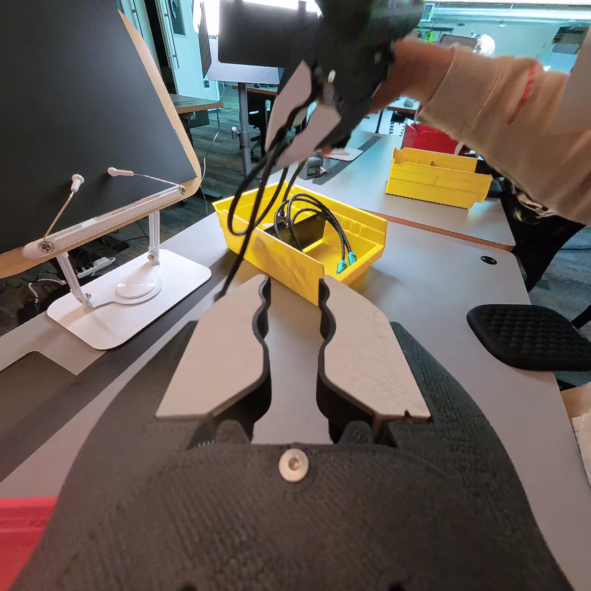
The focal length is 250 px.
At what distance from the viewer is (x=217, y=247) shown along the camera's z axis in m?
0.564

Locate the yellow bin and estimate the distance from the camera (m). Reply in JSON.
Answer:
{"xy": [297, 265], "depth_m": 0.413}

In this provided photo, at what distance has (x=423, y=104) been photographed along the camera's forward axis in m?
0.291

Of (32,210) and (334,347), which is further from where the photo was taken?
(32,210)

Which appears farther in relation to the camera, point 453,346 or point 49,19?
point 453,346

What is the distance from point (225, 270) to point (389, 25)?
416 millimetres

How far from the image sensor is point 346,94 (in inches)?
9.51

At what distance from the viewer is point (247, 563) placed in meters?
0.038

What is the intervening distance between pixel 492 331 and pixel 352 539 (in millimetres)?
482

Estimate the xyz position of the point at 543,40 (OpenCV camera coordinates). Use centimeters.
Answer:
(394.3, -406.1, 394.8)

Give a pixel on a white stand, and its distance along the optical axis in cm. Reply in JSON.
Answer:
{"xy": [128, 303], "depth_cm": 41.4}

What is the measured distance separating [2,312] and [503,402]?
2.013 meters

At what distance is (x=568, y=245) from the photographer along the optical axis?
2164 mm

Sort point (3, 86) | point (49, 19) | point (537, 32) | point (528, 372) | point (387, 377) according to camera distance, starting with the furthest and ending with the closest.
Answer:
1. point (537, 32)
2. point (528, 372)
3. point (49, 19)
4. point (3, 86)
5. point (387, 377)

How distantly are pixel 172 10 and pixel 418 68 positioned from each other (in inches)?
240.99

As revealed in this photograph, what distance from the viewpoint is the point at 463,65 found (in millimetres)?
255

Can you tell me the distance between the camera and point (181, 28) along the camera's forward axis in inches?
165.87

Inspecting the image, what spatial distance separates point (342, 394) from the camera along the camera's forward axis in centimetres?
6.8

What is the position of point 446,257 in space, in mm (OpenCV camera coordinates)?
(358, -90, 589)
